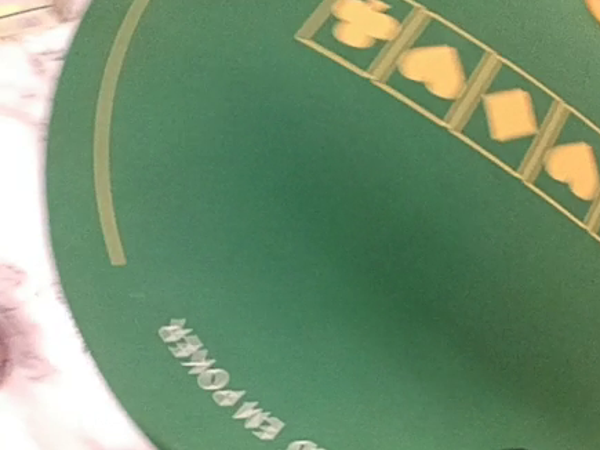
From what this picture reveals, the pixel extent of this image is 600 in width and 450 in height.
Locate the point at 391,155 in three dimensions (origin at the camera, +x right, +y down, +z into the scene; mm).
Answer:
(43, -34, 224)

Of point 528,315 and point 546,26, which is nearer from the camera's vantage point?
point 528,315

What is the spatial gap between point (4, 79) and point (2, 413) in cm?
19.1

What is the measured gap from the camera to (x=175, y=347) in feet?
0.702

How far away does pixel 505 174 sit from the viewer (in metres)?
0.222

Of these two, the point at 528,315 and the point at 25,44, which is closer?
the point at 528,315

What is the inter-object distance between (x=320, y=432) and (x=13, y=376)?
0.166 meters

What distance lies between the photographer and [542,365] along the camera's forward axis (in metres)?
0.207

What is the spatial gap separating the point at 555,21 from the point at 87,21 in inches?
10.70

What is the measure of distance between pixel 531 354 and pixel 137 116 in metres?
0.231

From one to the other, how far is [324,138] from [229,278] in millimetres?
80

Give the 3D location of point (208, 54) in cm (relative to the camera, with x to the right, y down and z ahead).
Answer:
(-4.8, -8.9, 23.5)

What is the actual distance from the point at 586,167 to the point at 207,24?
0.217 m

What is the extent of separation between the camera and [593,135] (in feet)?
0.735

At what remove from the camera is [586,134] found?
0.224 metres

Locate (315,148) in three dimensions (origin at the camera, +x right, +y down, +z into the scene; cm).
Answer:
(0.7, -3.7, 22.6)

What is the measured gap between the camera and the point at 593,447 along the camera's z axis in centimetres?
19.9

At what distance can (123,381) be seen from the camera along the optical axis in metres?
0.212

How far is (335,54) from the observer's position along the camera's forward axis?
23.3cm

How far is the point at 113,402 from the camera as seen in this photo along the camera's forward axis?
213 millimetres
